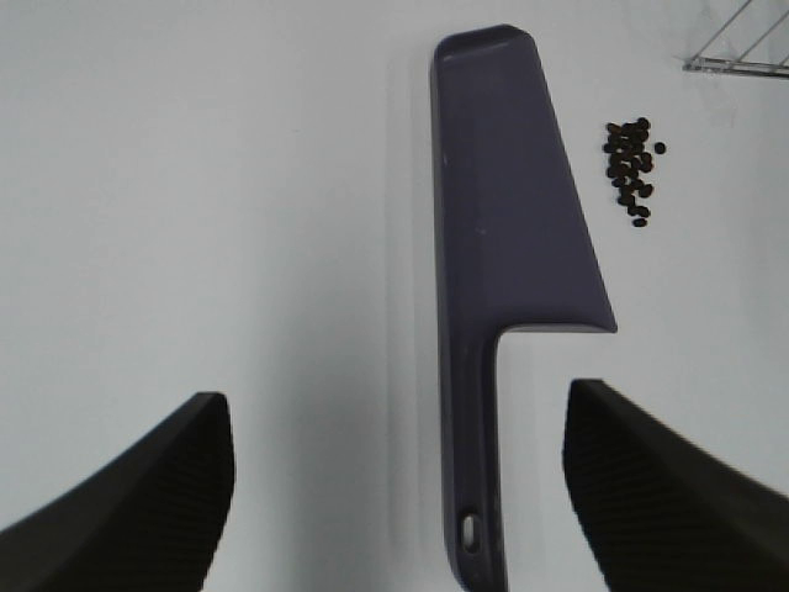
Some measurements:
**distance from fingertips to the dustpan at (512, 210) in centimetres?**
29.7

